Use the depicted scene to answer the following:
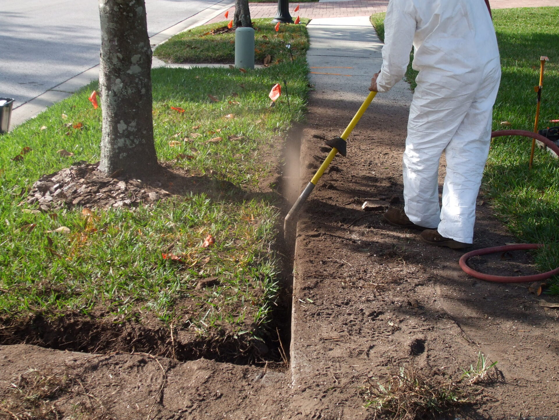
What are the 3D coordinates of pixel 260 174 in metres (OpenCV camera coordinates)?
(-0.17, -0.31, 4.19)

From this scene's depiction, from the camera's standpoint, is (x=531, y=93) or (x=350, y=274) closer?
(x=350, y=274)

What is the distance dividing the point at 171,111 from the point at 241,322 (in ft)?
12.2

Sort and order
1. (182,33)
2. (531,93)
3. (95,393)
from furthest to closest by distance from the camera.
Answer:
(182,33)
(531,93)
(95,393)

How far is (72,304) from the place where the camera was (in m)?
2.58

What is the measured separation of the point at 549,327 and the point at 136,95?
10.3 feet

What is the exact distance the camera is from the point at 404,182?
132 inches

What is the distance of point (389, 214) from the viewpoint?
3.56 metres

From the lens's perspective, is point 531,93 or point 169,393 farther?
point 531,93

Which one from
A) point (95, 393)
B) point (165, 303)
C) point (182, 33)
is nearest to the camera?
point (95, 393)

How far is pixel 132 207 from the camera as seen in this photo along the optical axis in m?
3.55

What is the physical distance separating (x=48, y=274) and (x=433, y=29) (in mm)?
2686

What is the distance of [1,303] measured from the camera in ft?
8.34

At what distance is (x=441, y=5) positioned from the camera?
277 centimetres

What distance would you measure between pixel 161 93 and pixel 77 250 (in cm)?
366

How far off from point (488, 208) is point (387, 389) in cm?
232

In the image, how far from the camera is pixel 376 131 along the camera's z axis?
553 centimetres

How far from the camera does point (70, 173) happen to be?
3820 millimetres

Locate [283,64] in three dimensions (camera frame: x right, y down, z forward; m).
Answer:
(0.07, -2.42, 7.98)

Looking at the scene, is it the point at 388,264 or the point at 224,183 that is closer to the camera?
the point at 388,264

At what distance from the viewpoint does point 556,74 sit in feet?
25.3

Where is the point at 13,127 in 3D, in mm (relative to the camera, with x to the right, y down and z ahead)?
(-3092, -963, 5586)

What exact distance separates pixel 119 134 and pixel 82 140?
127cm
